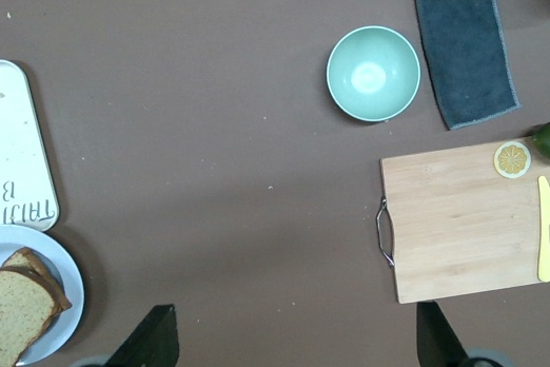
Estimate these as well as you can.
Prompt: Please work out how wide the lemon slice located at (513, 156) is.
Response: roughly 5.7 centimeters

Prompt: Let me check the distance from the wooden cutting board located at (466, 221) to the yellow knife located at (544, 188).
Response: roughly 13.5 centimeters

